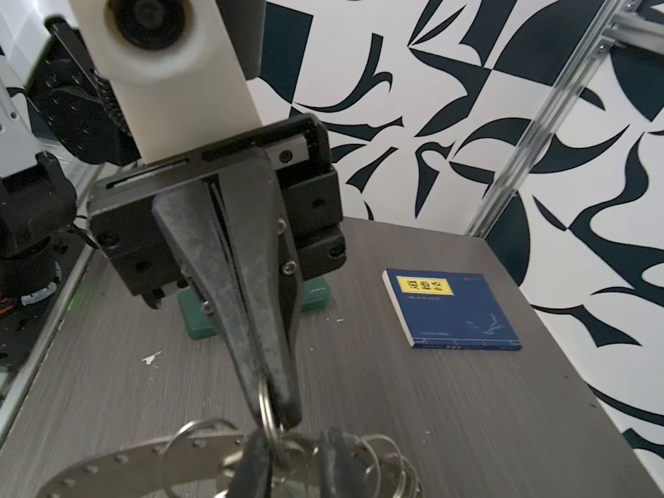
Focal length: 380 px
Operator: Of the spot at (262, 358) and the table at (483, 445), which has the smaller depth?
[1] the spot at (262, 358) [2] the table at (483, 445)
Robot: 1
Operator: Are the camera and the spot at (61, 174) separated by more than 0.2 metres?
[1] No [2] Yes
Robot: 2
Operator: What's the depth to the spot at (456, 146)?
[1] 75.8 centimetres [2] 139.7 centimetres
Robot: 1
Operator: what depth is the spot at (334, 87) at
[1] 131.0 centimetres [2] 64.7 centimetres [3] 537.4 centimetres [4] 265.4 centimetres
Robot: 2
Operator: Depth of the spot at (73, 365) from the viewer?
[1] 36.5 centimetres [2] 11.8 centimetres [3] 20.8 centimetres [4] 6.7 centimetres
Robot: 1
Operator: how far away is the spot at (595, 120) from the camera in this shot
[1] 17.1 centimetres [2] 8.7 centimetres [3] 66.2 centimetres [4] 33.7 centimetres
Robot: 3
